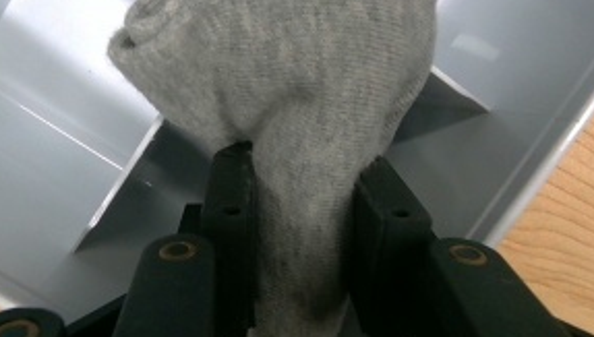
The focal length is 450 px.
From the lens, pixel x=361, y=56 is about 80 millimetres away.
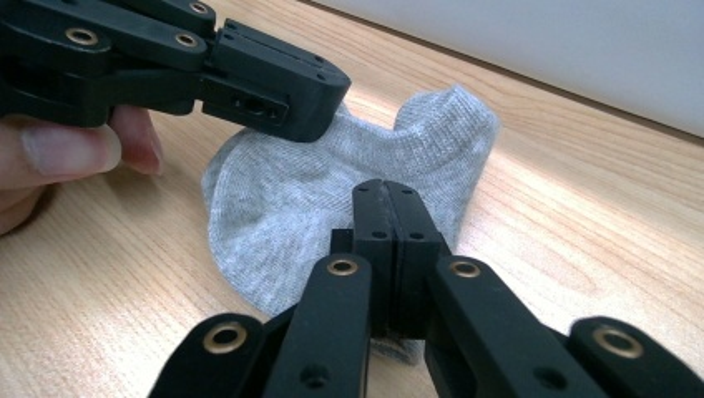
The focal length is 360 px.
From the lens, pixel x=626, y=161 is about 133 millimetres away.
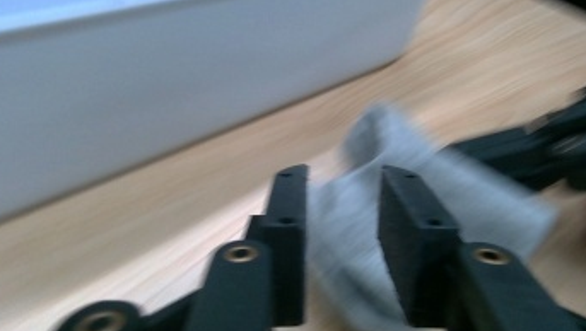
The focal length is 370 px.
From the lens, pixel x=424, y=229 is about 71 millimetres away.
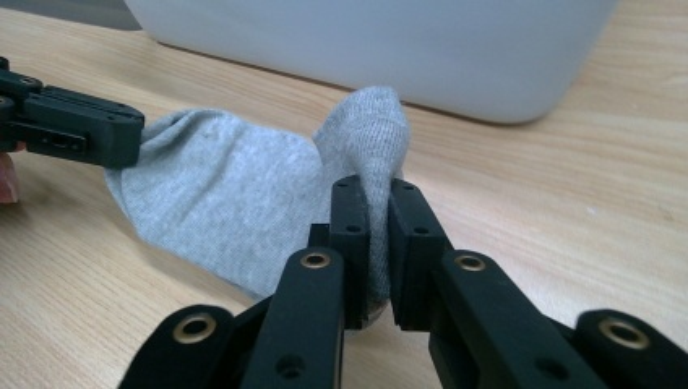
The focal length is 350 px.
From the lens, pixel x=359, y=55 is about 183 millimetres away.
